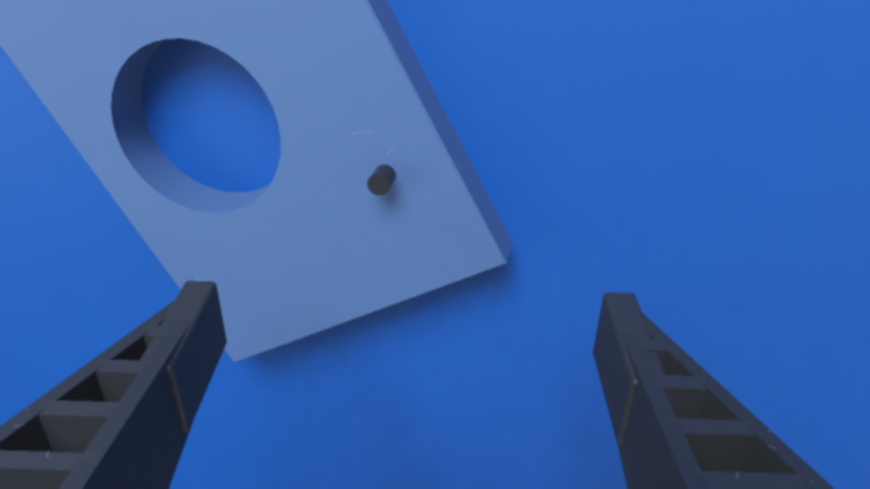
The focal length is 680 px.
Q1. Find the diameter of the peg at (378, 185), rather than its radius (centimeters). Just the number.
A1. 0.5

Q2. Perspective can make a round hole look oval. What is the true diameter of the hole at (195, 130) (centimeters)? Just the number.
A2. 4.2

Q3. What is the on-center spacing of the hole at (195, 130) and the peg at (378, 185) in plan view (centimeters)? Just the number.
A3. 4.6

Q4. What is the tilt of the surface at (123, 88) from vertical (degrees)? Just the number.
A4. 0

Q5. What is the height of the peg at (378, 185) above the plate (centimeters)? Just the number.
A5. 0.6

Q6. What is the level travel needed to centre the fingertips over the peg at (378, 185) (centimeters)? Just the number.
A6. 2.1

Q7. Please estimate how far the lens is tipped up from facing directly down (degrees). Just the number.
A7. 30

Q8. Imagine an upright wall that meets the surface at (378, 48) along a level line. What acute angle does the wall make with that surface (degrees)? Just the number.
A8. 90

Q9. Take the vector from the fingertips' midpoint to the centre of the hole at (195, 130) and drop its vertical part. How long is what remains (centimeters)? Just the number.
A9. 6.3

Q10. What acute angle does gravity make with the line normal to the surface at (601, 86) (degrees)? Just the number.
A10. 0

